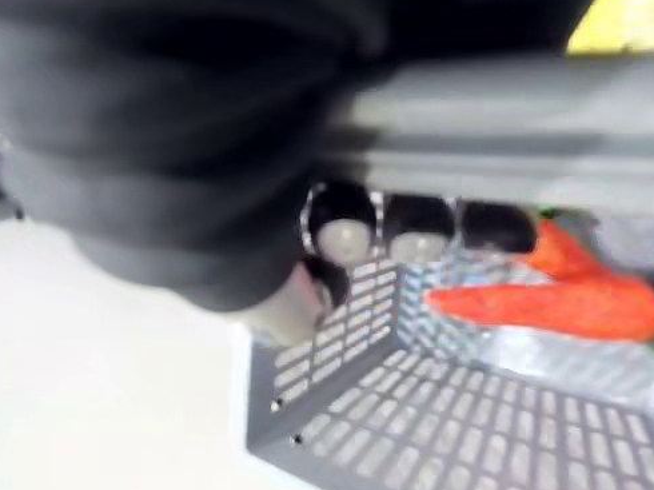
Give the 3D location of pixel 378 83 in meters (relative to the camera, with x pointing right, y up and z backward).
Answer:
(0.009, 0.027, -0.068)

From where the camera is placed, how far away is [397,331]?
40.2 centimetres

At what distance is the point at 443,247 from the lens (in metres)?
0.10

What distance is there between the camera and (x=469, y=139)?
0.06m

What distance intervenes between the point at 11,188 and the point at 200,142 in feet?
0.10

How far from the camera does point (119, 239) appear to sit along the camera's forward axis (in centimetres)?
6.2

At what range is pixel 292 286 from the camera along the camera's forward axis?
0.09 metres

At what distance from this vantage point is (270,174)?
6.4 centimetres

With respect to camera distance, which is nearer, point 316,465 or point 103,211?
point 103,211

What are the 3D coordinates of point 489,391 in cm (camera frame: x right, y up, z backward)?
(13.6, -12.3, -32.8)

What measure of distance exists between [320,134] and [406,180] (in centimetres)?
1.8

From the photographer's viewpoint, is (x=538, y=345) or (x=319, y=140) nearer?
(x=319, y=140)

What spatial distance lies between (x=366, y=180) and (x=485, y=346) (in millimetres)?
339

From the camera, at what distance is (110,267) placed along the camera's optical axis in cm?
6.8

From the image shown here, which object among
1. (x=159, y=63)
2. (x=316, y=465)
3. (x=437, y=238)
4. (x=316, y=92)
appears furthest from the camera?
(x=316, y=465)

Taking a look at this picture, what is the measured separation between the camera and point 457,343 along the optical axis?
38.1 centimetres

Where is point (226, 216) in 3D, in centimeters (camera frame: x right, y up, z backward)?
(-1.5, 0.4, -6.3)

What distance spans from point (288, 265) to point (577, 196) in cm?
5.2

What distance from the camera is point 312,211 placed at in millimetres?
96

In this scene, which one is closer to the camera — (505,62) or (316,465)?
(505,62)

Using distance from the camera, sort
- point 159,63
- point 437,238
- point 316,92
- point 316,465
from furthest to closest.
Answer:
1. point 316,465
2. point 437,238
3. point 316,92
4. point 159,63
